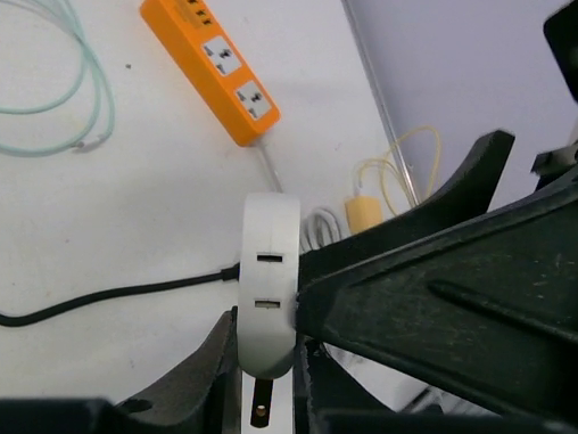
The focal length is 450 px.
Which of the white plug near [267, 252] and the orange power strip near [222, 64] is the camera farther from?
The orange power strip
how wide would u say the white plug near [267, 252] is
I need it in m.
Approximately 0.016 metres
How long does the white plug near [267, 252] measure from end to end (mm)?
Approximately 52 millimetres
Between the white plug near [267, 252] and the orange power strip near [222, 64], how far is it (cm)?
Approximately 36.0 centimetres
